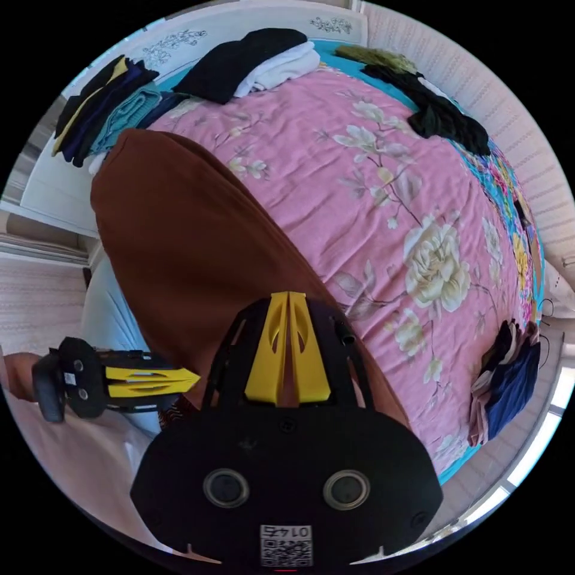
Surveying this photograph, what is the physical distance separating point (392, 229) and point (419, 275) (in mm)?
105

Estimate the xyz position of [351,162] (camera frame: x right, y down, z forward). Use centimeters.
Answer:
(13.4, -27.1, 27.1)

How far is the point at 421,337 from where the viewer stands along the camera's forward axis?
255 mm

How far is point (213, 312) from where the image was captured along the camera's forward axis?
0.26m

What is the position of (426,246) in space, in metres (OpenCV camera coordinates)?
(0.291, -0.096, 0.271)

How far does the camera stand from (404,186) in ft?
0.89

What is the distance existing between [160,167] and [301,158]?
0.31m

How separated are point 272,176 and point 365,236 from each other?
203mm

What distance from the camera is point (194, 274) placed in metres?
0.26

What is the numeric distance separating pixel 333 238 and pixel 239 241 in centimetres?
15.6

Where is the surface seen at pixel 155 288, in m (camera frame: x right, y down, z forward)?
(-0.244, -0.006, 0.255)

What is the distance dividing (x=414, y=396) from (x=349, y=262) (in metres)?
0.31

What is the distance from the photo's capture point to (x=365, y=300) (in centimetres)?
26.3

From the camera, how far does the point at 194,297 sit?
0.842ft

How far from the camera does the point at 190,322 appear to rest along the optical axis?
0.26 metres

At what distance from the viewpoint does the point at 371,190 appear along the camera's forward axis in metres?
0.27

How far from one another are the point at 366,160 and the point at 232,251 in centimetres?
34.1

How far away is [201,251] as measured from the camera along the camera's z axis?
0.25 meters
